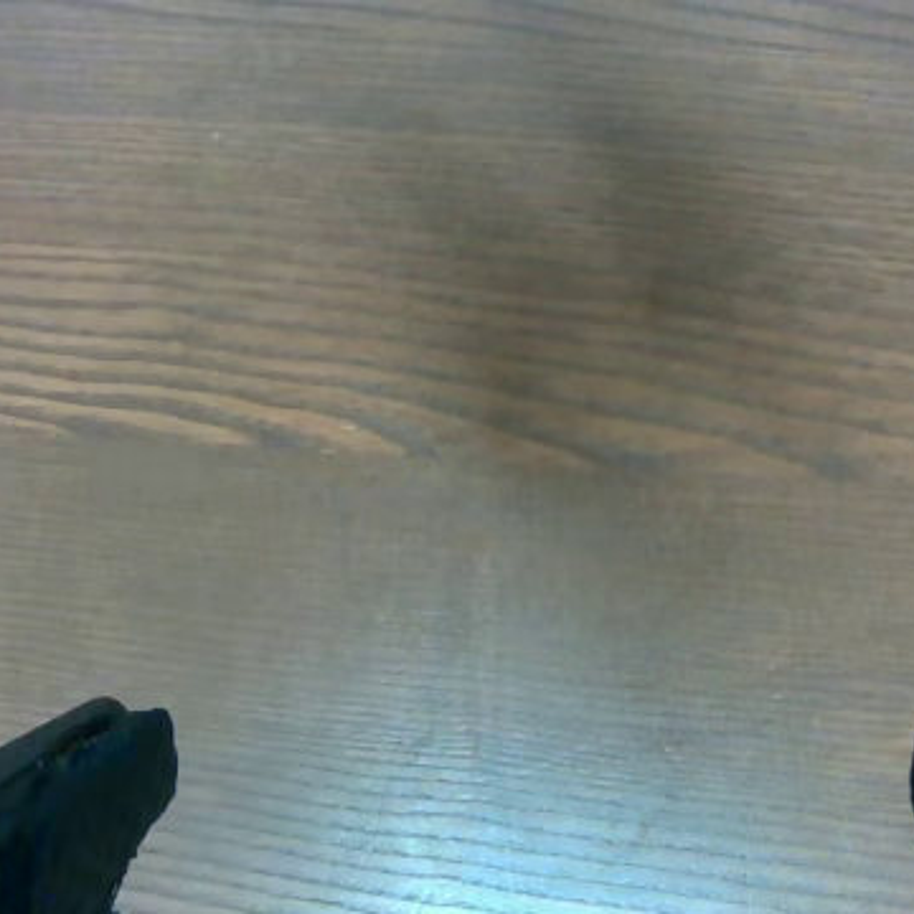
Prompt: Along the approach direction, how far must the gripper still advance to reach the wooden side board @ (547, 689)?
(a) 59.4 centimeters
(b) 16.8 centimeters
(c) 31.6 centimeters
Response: b

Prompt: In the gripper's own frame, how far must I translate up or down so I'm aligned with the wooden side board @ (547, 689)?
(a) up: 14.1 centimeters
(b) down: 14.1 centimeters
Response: b

